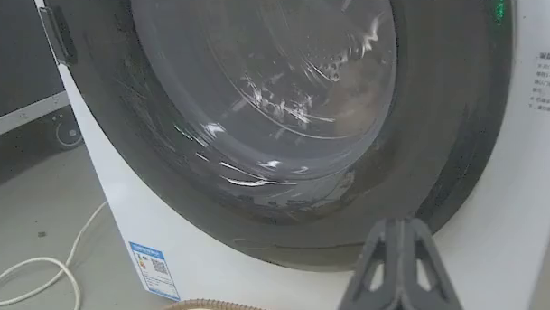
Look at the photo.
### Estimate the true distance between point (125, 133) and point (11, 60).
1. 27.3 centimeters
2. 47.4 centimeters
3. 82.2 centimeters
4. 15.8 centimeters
3

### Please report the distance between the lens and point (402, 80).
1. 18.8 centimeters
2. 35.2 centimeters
2

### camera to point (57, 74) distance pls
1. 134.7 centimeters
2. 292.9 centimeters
1

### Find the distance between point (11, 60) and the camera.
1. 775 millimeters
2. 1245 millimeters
2

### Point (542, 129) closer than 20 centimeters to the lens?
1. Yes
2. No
2

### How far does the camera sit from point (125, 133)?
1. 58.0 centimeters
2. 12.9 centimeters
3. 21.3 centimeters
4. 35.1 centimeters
1

